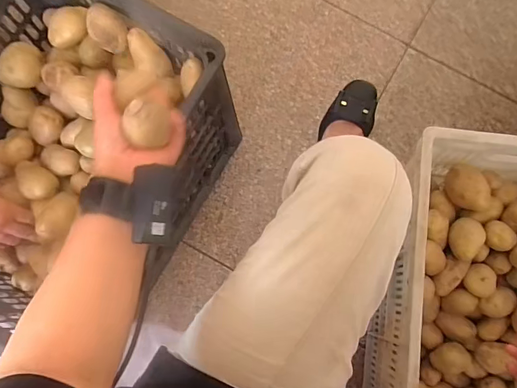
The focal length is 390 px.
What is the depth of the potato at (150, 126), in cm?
39.0
